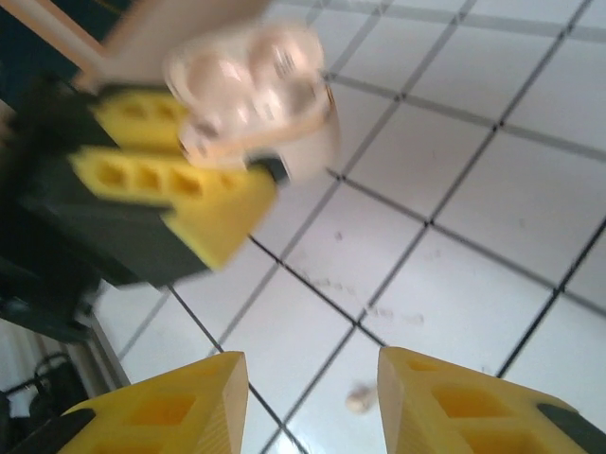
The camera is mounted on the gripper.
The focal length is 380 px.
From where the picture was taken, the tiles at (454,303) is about 26.9 cm away.
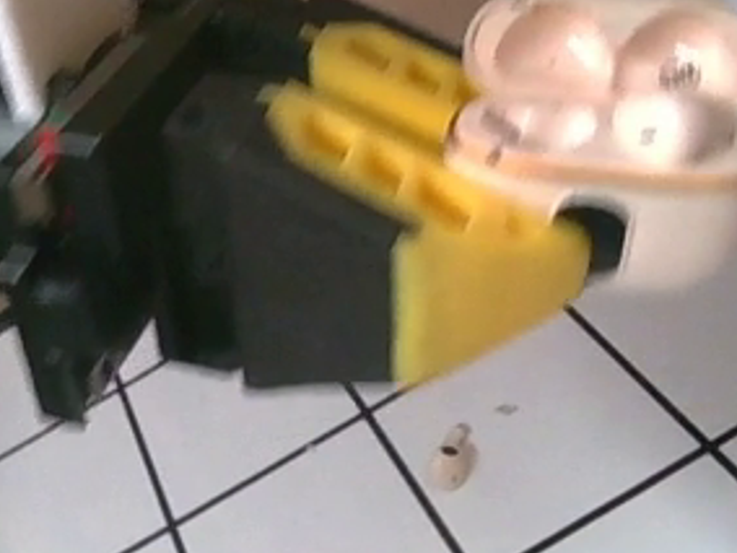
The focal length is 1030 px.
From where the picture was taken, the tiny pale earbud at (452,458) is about 41.6 cm away.
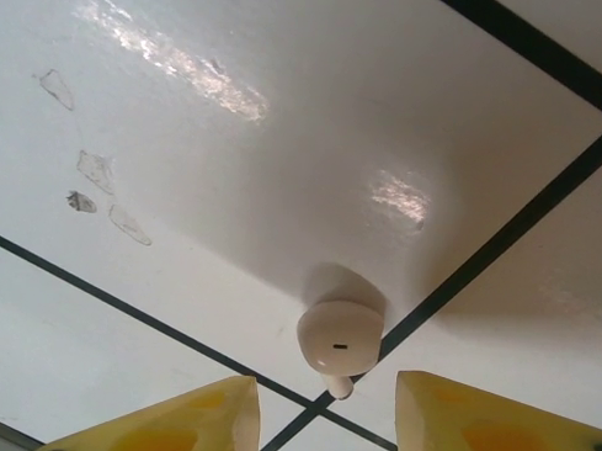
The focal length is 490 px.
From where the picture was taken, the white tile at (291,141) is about 8.5 cm away.
